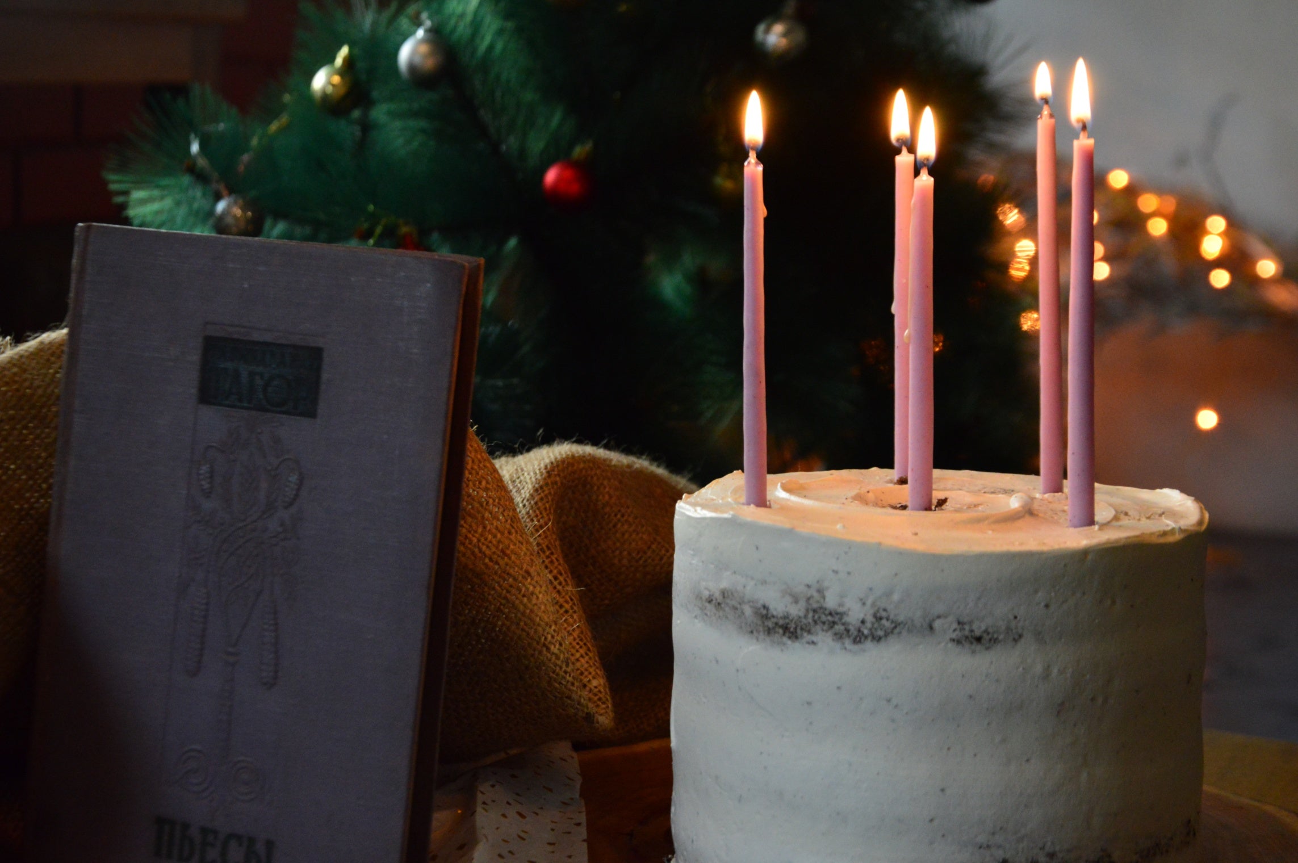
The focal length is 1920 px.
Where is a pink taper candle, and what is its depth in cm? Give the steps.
Location: (1080, 317)
Edges: (1080, 60), (1080, 523)
Size in pixels = 523 − 60 = 463 px
Actual size ≈ 14.0 cm
Distance = focal length × actual size / size in pixels = 1920 × 14.0 / 463 = 58.1 cm
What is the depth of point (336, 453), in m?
0.61
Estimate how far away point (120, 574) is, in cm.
63.6
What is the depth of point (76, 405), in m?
0.64
